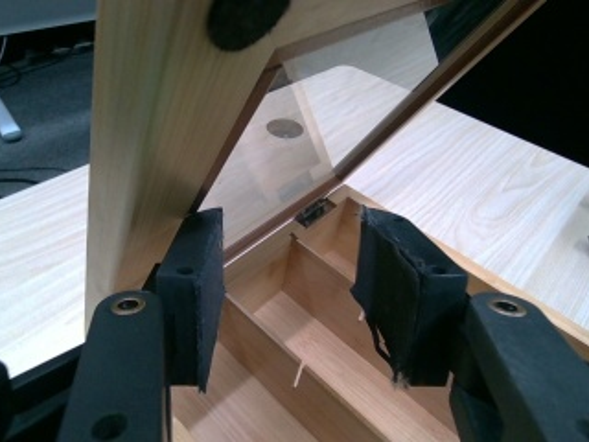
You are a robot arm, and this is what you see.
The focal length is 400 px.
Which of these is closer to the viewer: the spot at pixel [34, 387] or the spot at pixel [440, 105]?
spot at pixel [34, 387]
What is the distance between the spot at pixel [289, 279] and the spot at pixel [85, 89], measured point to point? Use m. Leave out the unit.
1.97
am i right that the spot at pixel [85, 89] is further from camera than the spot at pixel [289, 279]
Yes
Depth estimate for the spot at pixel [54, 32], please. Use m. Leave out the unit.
2.09
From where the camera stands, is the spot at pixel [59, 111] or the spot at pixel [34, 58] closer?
spot at pixel [59, 111]
